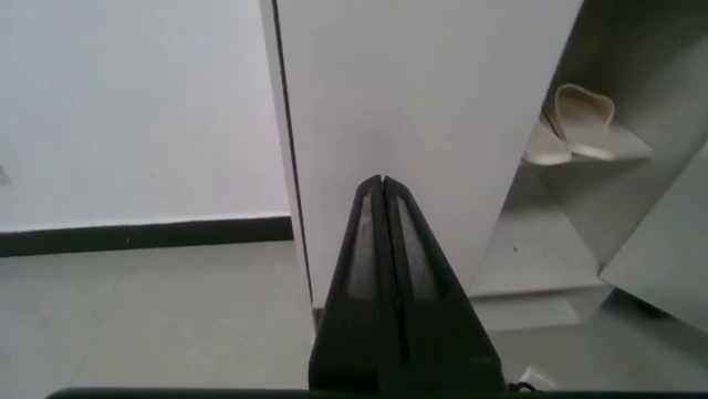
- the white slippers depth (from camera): 46.3 cm
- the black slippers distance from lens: black slippers not found
